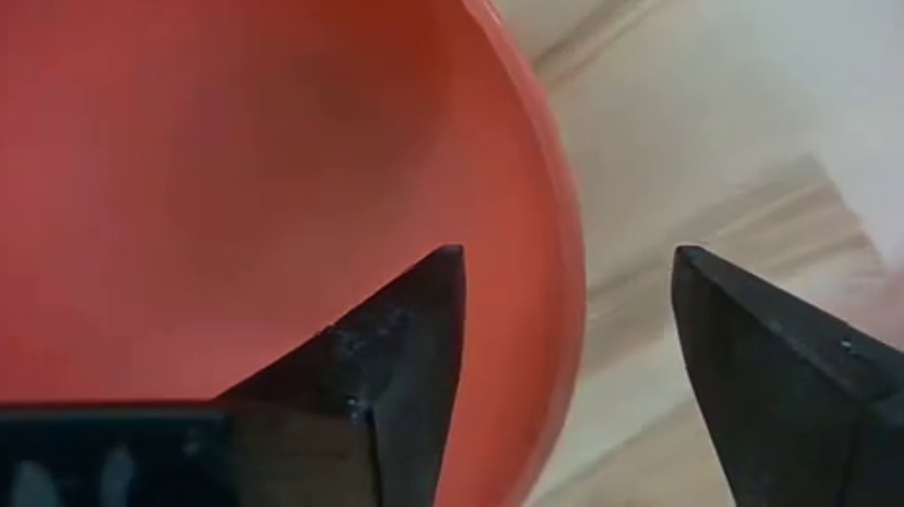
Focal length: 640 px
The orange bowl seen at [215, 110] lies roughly 11 cm from the fingertips.
